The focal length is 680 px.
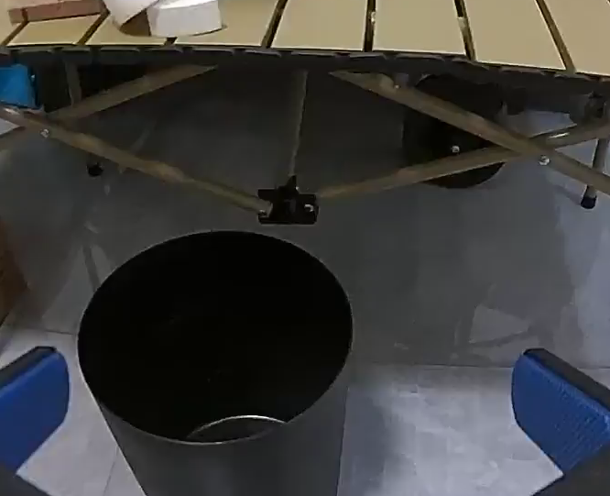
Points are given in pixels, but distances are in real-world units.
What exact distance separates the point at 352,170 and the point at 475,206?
0.701ft

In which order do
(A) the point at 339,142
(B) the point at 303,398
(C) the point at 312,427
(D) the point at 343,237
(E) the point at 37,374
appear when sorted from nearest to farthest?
(E) the point at 37,374, (C) the point at 312,427, (B) the point at 303,398, (D) the point at 343,237, (A) the point at 339,142

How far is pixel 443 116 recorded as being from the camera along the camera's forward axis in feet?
1.58

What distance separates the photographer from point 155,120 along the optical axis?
1248 millimetres

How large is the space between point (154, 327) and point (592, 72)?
0.44 meters

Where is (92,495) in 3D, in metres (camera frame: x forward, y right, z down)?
(0.703, -0.235, 0.280)

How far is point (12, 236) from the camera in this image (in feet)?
3.33

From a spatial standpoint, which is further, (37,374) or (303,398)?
(303,398)

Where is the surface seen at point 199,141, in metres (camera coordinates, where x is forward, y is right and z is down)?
(1.191, -0.188, -0.187)

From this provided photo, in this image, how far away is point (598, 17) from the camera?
420mm

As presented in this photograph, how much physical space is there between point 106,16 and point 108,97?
3.82 inches

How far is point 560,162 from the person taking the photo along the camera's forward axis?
0.49 meters

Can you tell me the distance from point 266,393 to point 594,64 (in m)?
0.48

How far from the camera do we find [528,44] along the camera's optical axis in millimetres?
389

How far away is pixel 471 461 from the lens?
72.7cm

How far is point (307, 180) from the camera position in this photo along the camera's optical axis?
43.54 inches

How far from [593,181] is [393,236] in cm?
50.7

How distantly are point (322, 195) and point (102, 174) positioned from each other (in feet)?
2.22

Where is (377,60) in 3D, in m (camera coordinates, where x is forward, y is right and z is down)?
(0.376, 0.042, -0.106)

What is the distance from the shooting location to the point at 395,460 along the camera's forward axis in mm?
733

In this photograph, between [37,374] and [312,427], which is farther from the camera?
[312,427]

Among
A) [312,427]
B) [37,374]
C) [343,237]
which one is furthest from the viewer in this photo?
[343,237]
